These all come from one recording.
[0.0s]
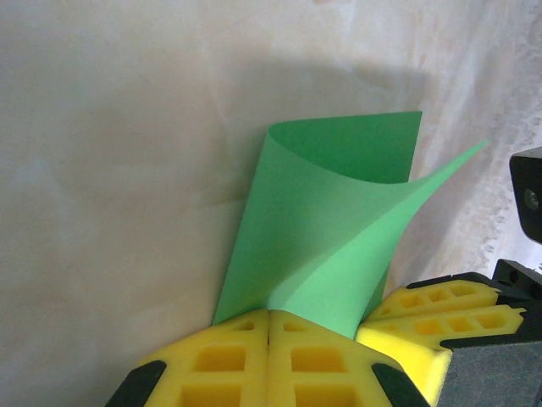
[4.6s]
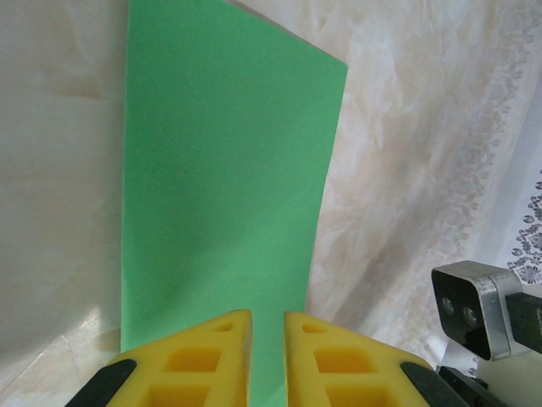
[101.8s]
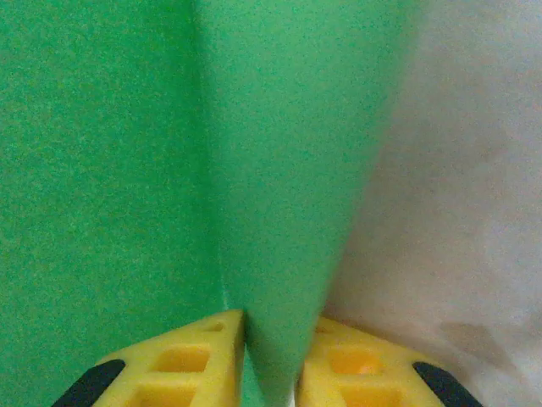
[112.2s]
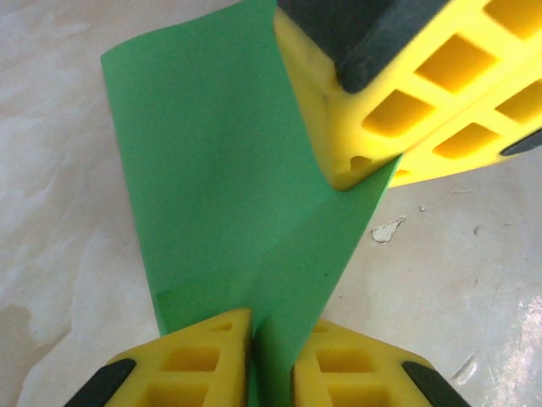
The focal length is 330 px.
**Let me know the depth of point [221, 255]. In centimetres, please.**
10.6 centimetres.

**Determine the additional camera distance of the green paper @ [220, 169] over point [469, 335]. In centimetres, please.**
2.4 centimetres.

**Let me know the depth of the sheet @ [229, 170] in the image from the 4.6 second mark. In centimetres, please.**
11.2 centimetres.

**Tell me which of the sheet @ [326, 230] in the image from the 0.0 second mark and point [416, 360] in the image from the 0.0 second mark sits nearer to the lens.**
The sheet @ [326, 230] in the image from the 0.0 second mark.

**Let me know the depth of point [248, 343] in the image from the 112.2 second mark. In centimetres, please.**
8.3 centimetres.

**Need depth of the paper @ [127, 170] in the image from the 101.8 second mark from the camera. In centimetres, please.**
9.7 centimetres.

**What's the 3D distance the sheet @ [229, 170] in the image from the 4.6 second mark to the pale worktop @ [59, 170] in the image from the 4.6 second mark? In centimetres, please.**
5.0 centimetres.

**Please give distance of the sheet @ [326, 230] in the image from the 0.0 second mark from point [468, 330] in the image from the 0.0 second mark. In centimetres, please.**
7.7 centimetres.

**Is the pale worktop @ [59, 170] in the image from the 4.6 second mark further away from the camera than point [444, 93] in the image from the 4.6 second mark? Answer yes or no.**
No.

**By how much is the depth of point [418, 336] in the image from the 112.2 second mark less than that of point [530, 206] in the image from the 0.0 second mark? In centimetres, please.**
5.1 centimetres.

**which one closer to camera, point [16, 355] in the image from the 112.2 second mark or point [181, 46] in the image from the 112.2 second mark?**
Point [16, 355] in the image from the 112.2 second mark.

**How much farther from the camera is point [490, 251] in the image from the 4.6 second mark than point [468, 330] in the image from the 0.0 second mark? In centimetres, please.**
46.6 centimetres.

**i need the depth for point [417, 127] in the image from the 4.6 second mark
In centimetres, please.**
21.6 centimetres.

